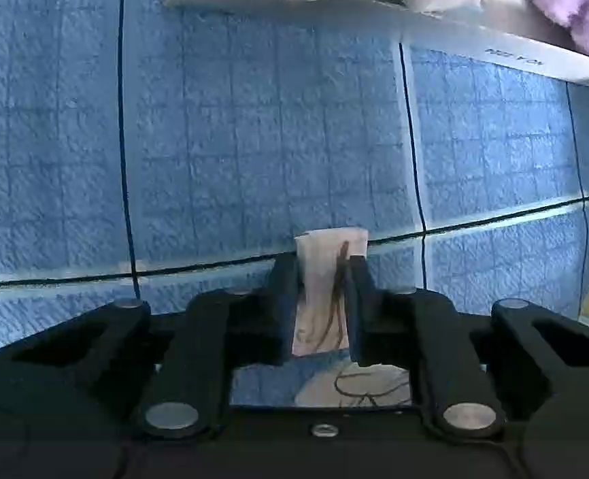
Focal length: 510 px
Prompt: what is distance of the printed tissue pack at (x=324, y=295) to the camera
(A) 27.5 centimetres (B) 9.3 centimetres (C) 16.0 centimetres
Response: C

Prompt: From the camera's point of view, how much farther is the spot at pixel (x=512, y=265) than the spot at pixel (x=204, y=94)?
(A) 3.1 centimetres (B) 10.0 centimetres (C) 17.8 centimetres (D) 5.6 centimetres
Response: D

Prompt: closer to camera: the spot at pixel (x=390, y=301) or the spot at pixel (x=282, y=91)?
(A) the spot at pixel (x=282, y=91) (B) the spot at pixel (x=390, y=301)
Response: B

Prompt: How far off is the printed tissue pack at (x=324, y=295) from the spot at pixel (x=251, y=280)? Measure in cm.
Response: 2.5 centimetres

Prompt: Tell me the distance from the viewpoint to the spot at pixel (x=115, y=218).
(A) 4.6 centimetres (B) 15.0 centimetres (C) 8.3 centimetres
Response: B

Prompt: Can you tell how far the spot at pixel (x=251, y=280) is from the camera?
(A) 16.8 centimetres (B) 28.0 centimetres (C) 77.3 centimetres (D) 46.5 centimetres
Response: A

